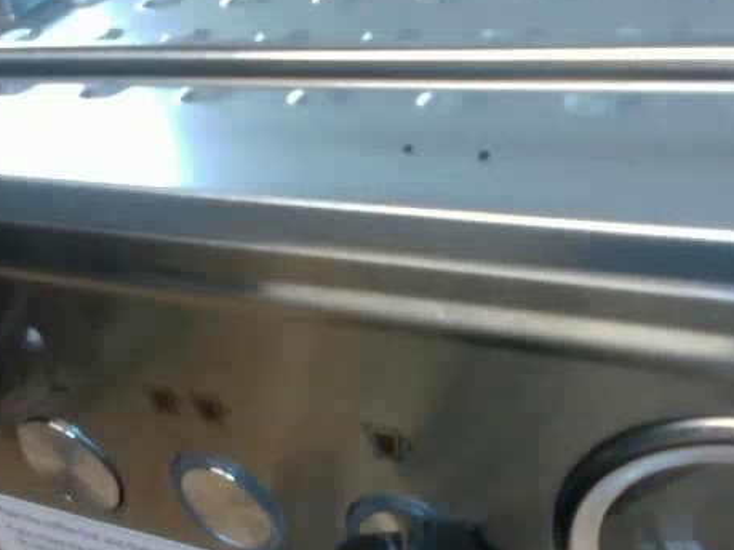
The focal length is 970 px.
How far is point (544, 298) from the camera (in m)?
0.093
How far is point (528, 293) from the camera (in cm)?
9.4
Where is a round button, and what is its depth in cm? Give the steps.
Position in the image: (67, 458)
Endpoints: (29, 421), (114, 505)
Size in the image = √((114 - 29)² + (505 - 421)²) = 120 px
Actual size ≈ 1.9 cm
Distance = focal length · actual size / size in the image = 970 · 1.9 / 120 = 15.4 cm
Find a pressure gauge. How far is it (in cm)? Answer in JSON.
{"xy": [728, 546], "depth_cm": 10.8}
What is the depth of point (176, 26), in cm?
16.0
